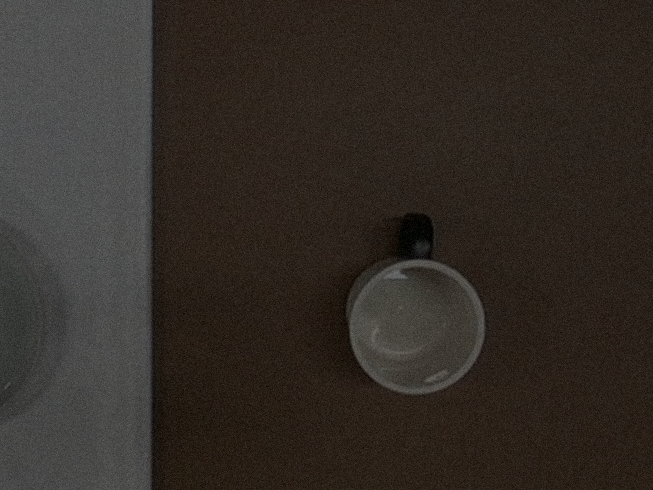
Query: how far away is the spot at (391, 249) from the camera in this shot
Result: Roughly 0.636 meters.
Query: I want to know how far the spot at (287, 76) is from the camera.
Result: It's about 0.623 meters away.
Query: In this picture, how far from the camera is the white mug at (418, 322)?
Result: Estimated at 0.636 meters.
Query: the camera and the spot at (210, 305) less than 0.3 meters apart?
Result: no
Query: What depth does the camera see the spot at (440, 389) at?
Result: Roughly 0.588 meters.
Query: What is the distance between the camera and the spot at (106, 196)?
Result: About 0.623 meters from the camera.
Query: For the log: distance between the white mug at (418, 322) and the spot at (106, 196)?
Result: Roughly 0.269 meters.
